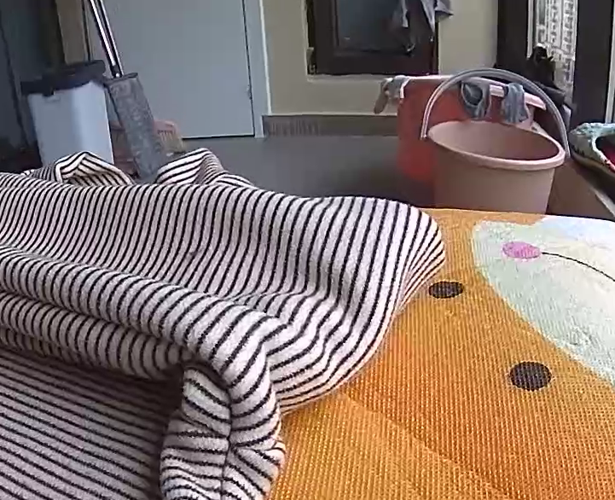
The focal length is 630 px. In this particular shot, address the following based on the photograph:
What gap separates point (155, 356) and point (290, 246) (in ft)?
0.187

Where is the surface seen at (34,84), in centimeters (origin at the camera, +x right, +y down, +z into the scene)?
(-71.4, -47.6, 157.3)

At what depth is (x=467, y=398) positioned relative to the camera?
7.06 inches

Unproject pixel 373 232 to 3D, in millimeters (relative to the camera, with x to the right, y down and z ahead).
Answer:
(20, -6, 194)

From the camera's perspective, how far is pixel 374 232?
0.194m

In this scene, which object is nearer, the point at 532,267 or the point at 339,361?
the point at 339,361

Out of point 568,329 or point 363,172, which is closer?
point 568,329

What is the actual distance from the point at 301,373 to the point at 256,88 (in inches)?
82.71

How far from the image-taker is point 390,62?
2.141m

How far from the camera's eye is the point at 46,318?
0.174m

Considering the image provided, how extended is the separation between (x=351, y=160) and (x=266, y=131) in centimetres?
41.1

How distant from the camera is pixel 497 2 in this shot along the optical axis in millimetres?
2005

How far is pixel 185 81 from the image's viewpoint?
2130 millimetres

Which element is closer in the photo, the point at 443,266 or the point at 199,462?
the point at 199,462

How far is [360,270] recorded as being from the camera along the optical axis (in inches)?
7.28

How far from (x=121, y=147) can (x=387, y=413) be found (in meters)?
1.856

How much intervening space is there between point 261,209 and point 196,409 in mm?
76

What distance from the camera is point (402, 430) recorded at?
6.68 inches

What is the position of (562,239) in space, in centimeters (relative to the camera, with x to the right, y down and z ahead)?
(12.0, -0.9, 28.3)

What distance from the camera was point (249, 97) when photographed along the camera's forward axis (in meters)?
2.183

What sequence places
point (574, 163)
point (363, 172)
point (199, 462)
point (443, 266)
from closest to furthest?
point (199, 462), point (443, 266), point (574, 163), point (363, 172)

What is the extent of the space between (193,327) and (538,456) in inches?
3.81

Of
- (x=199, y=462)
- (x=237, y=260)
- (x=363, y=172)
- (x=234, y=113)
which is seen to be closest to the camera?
(x=199, y=462)
